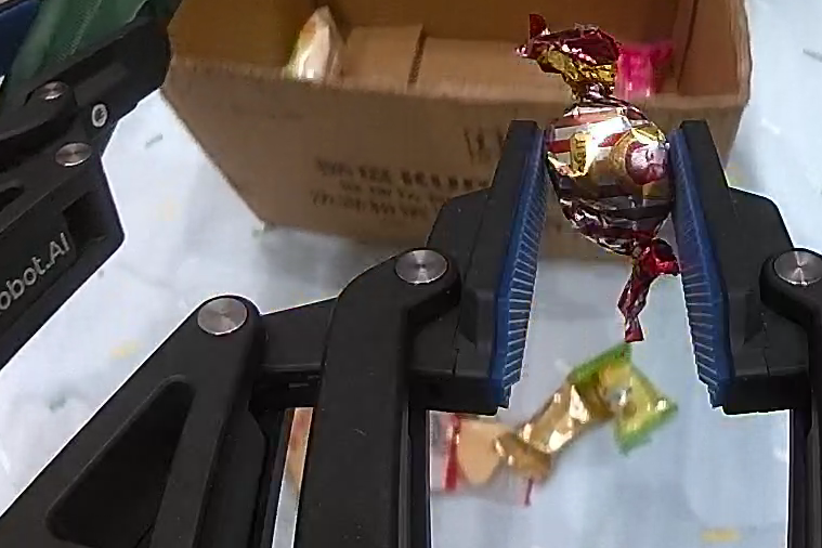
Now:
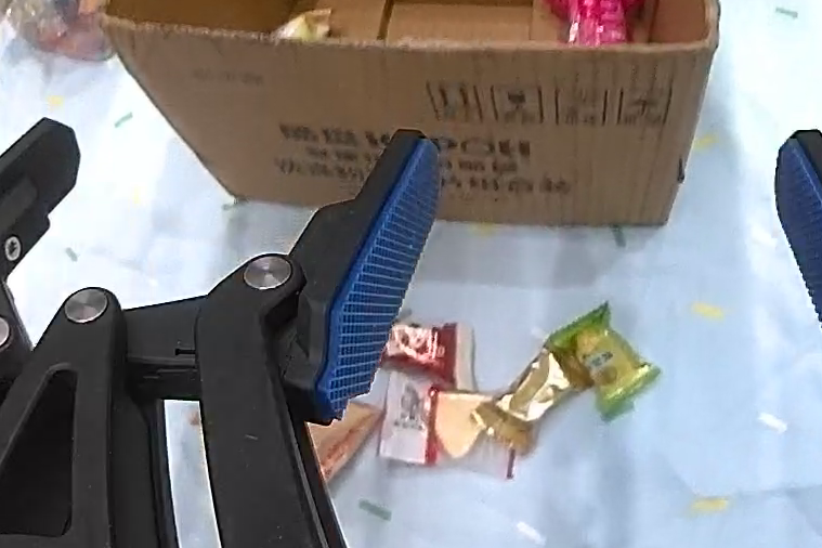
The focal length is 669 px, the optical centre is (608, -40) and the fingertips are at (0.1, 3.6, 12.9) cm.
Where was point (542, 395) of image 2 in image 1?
[562, 426]
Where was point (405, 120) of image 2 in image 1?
[444, 164]
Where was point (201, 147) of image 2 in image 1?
[236, 176]
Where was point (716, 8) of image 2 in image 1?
[748, 62]
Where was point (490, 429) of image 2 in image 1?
[510, 458]
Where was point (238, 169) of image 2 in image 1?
[271, 198]
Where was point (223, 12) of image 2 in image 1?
[260, 41]
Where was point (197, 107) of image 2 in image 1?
[234, 139]
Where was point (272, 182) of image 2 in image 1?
[304, 212]
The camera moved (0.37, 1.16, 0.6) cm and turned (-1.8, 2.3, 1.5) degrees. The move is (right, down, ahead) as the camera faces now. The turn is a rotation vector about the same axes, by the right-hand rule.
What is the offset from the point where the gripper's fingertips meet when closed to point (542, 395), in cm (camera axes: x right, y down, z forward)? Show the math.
In image 1: (562, 426)
Lens distortion: too large to triangulate
Depth ≈ 24.4 cm
Right of the camera ≈ -2.9 cm
Down from the camera ≈ 18.8 cm
From the fingertips = (right, down, depth) - fingertips = (-2.9, 18.8, 24.4) - (0.1, 3.6, 12.9) = (-3.0, 15.2, 11.5) cm
Between the fingers? no
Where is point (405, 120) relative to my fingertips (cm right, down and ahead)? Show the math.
In image 1: (444, 164)
Lens distortion: too large to triangulate
Depth ≈ 23.2 cm
Right of the camera ≈ -7.4 cm
Down from the camera ≈ 5.9 cm
From the fingertips = (right, down, depth) - fingertips = (-7.4, 5.9, 23.2) - (0.1, 3.6, 12.9) = (-7.5, 2.3, 10.3) cm
Between the fingers? no
